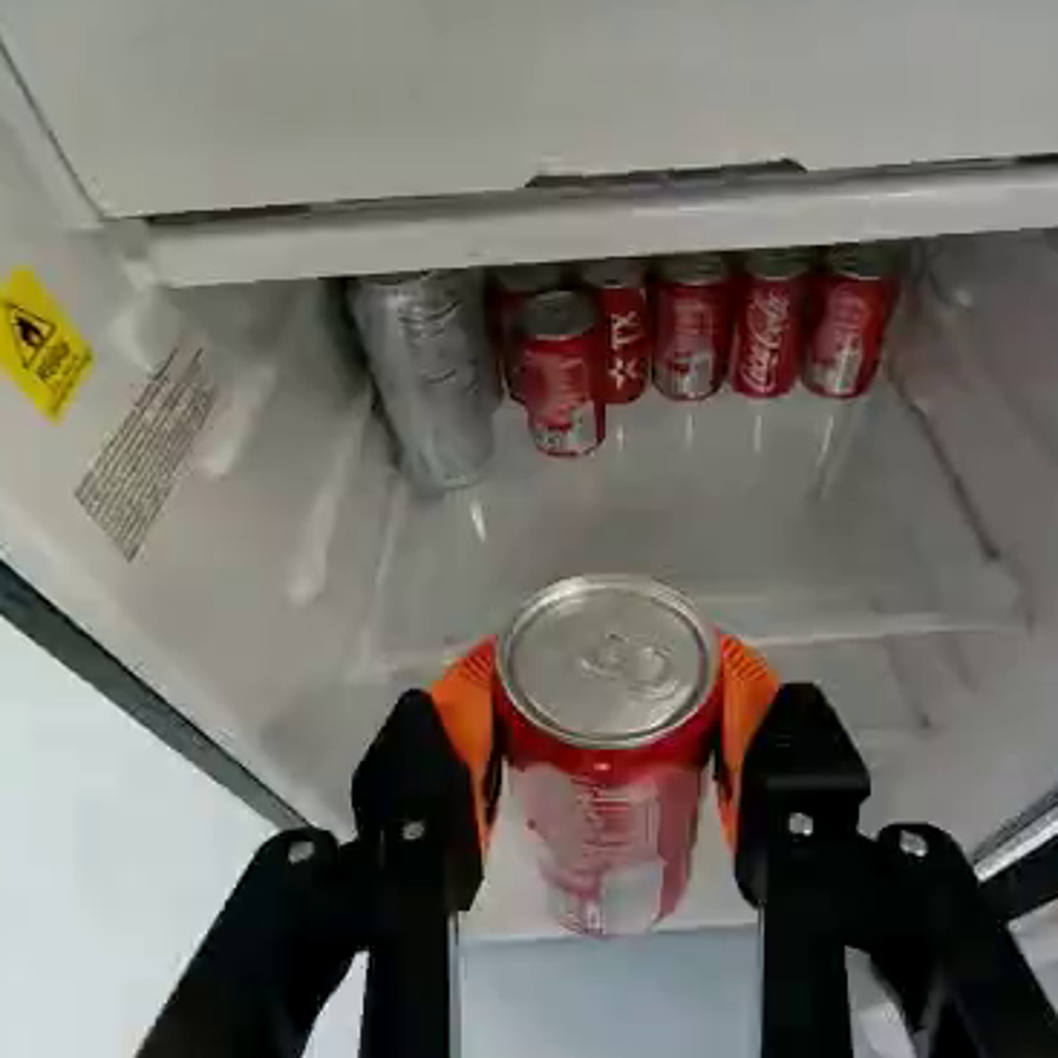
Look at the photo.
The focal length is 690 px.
Prompt: the red drink can @ (560, 324), width
A rough figure will do.
Response: 2 in

